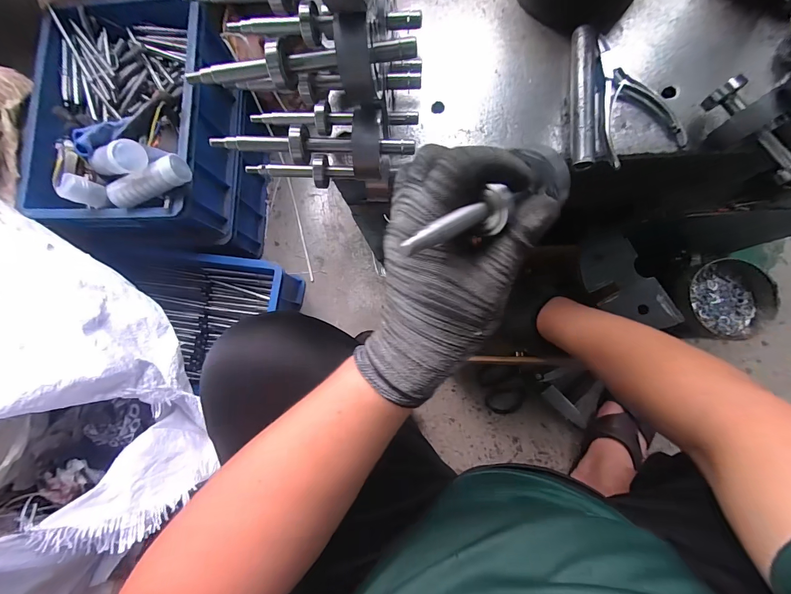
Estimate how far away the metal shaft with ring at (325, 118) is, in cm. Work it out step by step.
Edges: (252, 114), (412, 125)
Actual size: about 15.4 cm
Size in the image = sqrt((412 - 252)^2 + (125 - 114)^2) = 160 px
Focal length: about 350 px
Distance = focal length * actual size / size in the image = 350 * 15.4 / 160 = 33.7 cm
